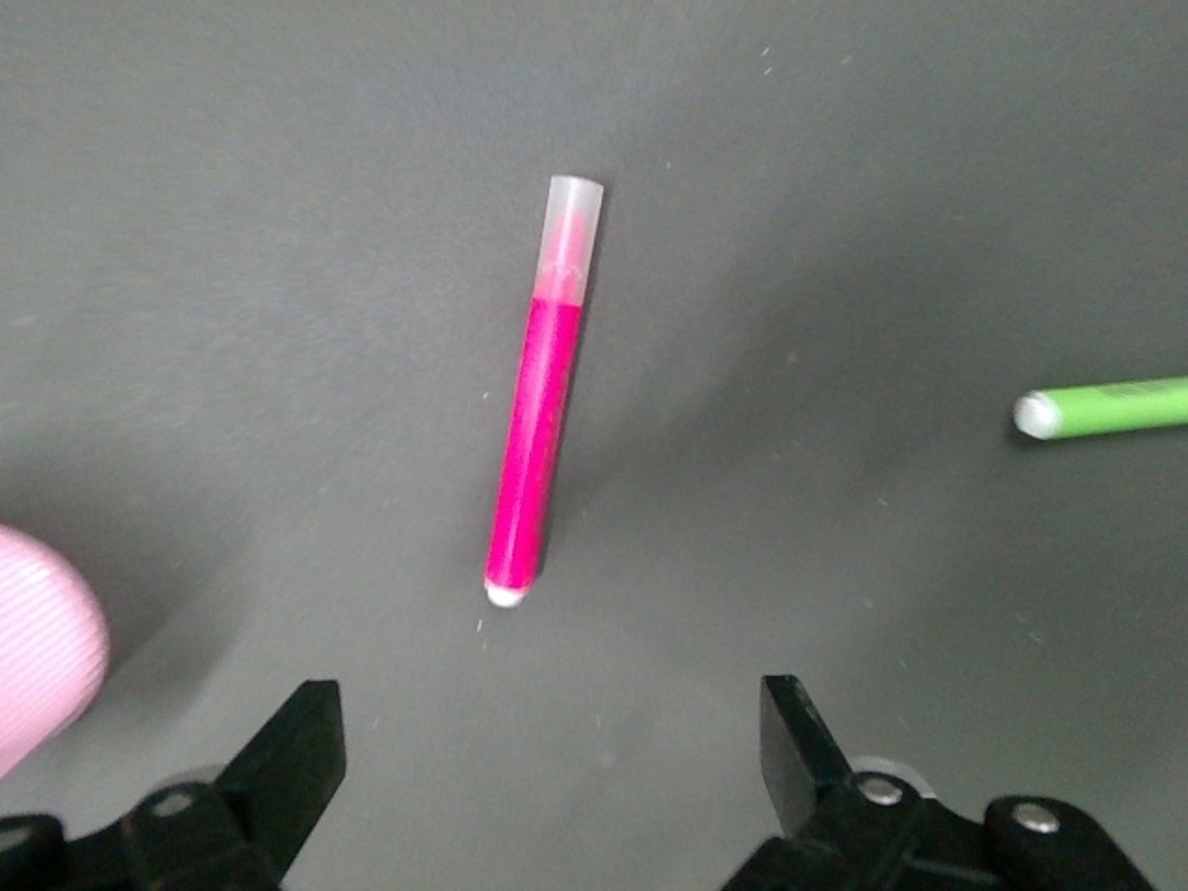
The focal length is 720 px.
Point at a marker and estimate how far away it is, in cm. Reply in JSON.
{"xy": [576, 199], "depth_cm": 21.5}
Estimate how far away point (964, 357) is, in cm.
24.1
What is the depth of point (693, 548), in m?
0.249
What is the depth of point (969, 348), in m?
0.240
